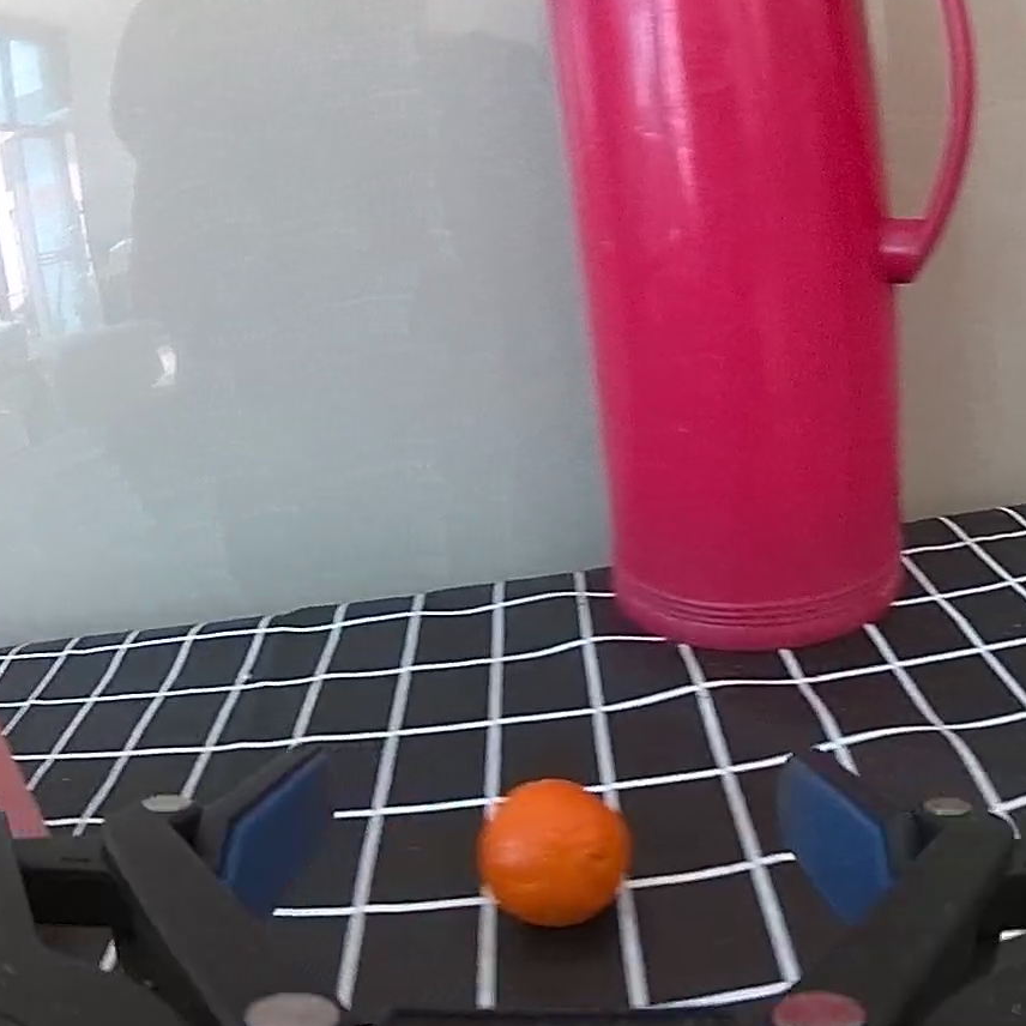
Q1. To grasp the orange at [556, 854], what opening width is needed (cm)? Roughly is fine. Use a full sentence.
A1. Width-wise, the orange at [556, 854] comes in at 4 centimetres.

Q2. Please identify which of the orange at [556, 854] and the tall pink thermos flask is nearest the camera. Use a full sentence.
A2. Between the orange at [556, 854] and the tall pink thermos flask, the one that comes first in depth is the orange.

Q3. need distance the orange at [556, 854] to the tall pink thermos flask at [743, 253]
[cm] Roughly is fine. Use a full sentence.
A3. The distance separating the orange at [556, 854] and the tall pink thermos flask at [743, 253] is roughly 21 centimetres.

